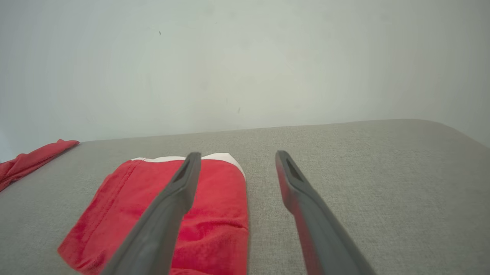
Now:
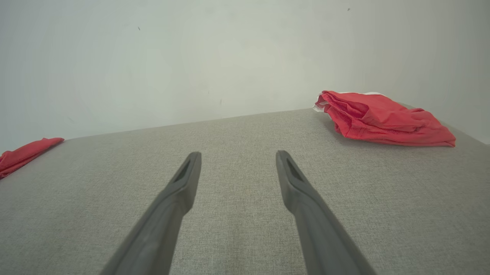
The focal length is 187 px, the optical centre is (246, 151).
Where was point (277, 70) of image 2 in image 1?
[299, 80]
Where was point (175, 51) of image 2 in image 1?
[194, 57]
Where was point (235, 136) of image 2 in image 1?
[255, 152]
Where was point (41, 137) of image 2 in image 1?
[57, 139]
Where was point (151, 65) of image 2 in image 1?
[169, 70]
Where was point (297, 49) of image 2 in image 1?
[322, 59]
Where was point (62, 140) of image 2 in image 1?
[77, 143]
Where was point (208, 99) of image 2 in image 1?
[225, 107]
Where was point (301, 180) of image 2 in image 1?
on the gripper
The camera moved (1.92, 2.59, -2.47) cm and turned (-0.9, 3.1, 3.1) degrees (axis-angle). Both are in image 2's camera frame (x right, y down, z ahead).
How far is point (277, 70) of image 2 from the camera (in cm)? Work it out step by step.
Same point in image 1: (299, 80)
Lens distortion: small
Without the rotation = (299, 80) rotated by (0.9, -3.1, -3.1) degrees = (285, 75)
Disparity in x = 285 - 277 = 8 px, too small to triangulate
Depth ~ 56.1 cm
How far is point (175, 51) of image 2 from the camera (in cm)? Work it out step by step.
Same point in image 1: (194, 57)
Lens distortion: small
Without the rotation = (194, 57) rotated by (0.9, -3.1, -3.1) degrees = (177, 55)
Disparity in y = 55 - 51 = 4 px, too small to triangulate
Depth ~ 54.8 cm
